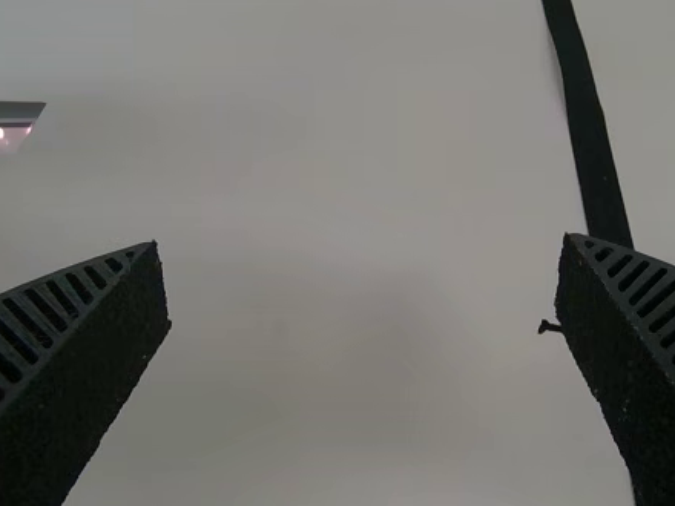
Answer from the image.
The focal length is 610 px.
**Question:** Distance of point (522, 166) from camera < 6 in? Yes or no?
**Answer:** no

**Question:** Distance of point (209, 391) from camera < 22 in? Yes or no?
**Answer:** yes

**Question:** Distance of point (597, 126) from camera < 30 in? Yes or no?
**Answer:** yes

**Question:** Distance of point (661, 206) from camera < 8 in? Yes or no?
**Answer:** no

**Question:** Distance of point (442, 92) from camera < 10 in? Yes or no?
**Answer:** no

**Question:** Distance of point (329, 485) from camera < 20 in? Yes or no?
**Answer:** yes

